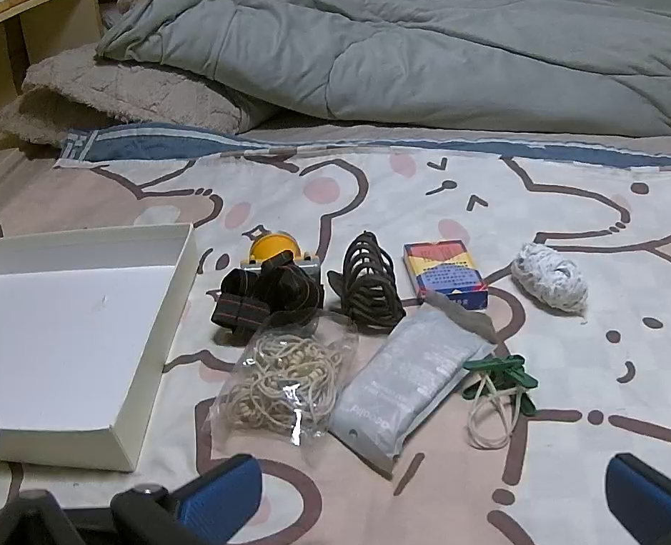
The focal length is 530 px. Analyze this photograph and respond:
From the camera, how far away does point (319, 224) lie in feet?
1.911

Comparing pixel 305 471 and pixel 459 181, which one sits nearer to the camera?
pixel 305 471

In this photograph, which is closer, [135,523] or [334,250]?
[135,523]

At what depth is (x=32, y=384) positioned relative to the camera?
0.424 metres

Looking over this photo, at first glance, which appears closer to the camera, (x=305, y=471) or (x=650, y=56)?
(x=305, y=471)

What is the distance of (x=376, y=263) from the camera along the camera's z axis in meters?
0.436

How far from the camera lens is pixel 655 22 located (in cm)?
75.5

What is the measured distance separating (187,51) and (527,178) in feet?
1.837

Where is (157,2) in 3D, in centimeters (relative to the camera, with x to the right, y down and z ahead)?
(-30.3, -43.3, 75.0)

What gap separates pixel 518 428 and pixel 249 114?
2.336ft

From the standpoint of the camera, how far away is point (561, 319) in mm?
425

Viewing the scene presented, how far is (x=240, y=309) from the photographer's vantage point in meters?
0.438

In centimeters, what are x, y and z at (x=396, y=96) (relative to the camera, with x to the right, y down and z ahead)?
(8.6, -27.4, 79.6)

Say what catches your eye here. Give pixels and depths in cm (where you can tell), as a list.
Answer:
- colourful card box [444,274]: 47.4 cm
- dark coiled clip [370,276]: 41.4 cm
- empty white box lid [140,394]: 38.2 cm
- grey pouch [409,384]: 38.3 cm
- band [498,392]
- black strap [269,276]: 44.8 cm

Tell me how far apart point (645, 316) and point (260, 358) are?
335mm

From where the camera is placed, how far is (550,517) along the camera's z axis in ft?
0.931

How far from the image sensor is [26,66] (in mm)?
1122

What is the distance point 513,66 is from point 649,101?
23.0 cm
